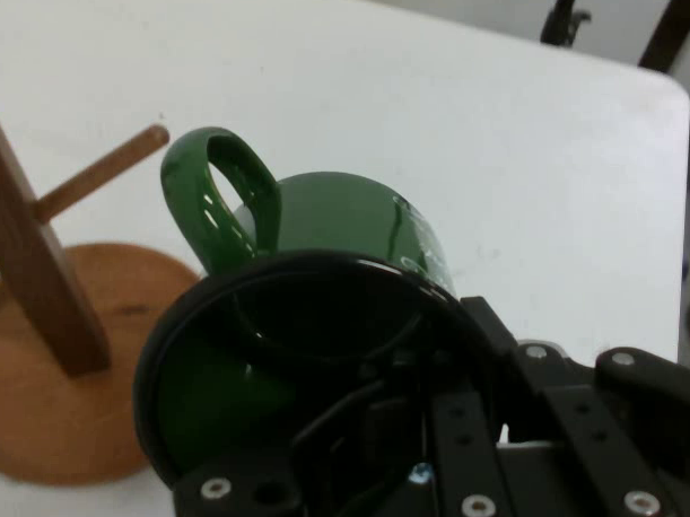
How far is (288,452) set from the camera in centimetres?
12.0

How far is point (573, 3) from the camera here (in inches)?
30.41

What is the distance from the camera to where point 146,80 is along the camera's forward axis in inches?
20.45

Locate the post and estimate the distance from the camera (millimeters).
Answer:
(32, 269), 288 millimeters

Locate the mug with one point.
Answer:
(338, 222)

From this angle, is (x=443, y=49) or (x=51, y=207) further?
(x=443, y=49)

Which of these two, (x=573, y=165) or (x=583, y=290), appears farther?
(x=573, y=165)

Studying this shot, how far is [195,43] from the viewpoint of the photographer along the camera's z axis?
0.55 metres

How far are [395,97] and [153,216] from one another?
0.681 feet

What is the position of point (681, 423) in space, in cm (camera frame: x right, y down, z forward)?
(6.3, 3.1, 12.9)

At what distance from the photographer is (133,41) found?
545 millimetres

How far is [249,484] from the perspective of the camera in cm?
11.0

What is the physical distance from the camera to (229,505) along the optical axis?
0.346ft

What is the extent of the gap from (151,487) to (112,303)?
108mm

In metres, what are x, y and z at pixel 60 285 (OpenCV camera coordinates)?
(-0.124, 0.012, 0.302)

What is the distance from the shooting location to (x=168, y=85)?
518 millimetres

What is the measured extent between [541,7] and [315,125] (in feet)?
2.30

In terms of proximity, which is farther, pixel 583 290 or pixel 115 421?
pixel 583 290

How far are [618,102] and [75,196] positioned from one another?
43.1cm
